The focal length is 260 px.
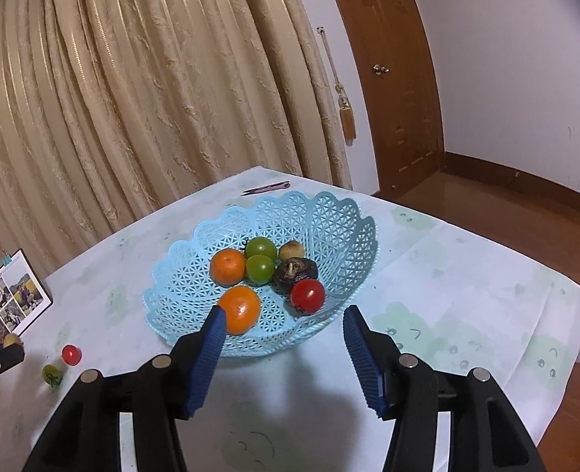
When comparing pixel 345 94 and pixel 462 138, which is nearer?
pixel 345 94

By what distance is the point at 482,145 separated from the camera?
1.71 metres

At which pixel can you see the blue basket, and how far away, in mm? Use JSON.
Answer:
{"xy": [329, 219], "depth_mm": 270}

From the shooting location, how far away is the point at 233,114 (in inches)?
37.54

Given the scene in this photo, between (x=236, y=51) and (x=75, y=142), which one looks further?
(x=236, y=51)

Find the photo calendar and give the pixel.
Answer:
[5,302]

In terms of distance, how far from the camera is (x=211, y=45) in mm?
786

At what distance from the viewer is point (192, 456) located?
0.394ft

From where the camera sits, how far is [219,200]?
1.713ft

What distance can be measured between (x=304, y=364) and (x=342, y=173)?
3.758 ft

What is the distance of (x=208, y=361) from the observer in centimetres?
8.7

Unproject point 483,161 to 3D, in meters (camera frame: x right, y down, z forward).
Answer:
(1.732, -0.679, 1.769)

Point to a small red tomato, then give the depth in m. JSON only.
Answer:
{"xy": [71, 354], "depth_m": 0.207}

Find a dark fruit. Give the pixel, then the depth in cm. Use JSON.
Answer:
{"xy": [295, 271], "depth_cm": 22.6}

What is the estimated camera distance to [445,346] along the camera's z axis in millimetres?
149

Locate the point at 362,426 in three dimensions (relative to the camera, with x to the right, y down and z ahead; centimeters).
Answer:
(4.5, 11.5, 12.2)

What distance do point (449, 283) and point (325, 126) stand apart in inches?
40.97

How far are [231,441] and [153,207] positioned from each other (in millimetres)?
876

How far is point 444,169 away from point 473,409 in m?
2.67

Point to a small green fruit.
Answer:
[52, 373]

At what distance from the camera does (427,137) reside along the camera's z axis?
187.6cm
